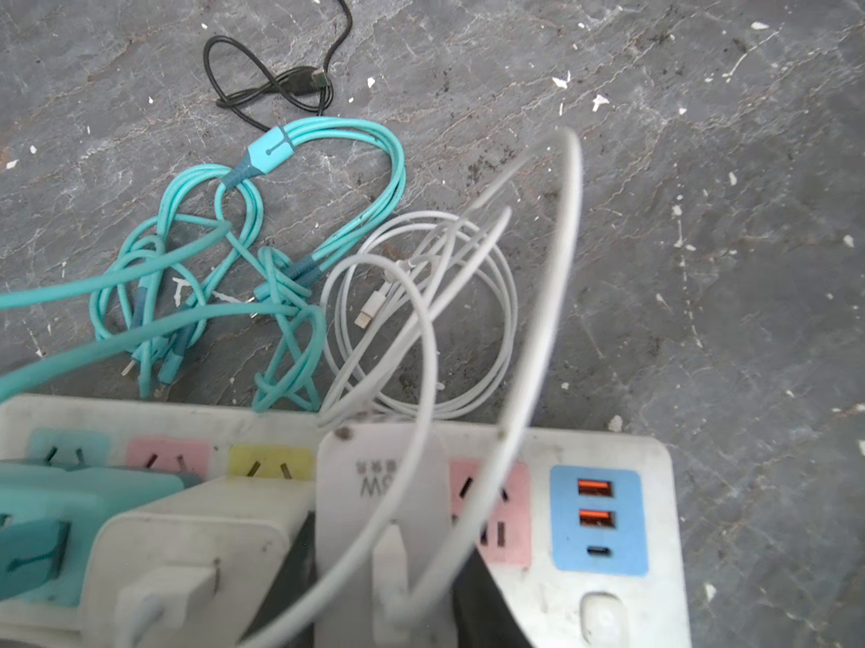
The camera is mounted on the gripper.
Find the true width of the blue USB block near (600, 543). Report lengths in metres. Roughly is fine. approx. 0.03 m
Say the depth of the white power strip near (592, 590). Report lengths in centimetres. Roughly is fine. approx. 12 cm
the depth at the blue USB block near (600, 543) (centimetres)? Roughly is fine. approx. 12 cm
